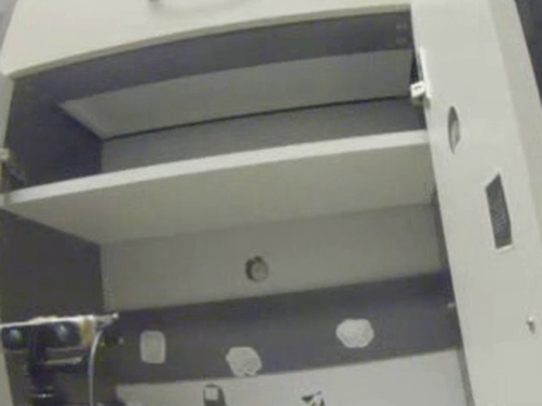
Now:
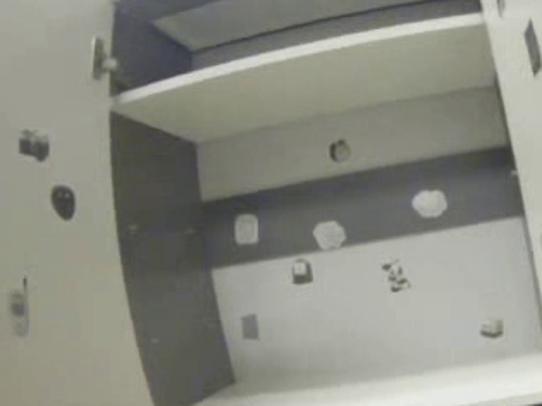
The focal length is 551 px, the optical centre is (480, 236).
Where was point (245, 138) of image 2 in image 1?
[154, 244]
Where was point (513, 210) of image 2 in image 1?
[448, 342]
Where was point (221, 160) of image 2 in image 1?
[127, 268]
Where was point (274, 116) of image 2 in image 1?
[185, 223]
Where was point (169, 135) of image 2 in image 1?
[69, 235]
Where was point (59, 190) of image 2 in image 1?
out of view
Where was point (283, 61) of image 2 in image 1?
[193, 172]
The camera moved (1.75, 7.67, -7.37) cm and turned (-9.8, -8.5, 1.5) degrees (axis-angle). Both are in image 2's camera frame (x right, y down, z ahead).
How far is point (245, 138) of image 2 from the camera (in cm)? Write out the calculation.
Same point in image 1: (154, 244)
Lens distortion: too large to triangulate
Estimated depth ≈ 81.5 cm
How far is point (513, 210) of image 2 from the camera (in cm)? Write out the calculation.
Same point in image 1: (448, 342)
Lens distortion: too large to triangulate
Estimated depth ≈ 84.1 cm
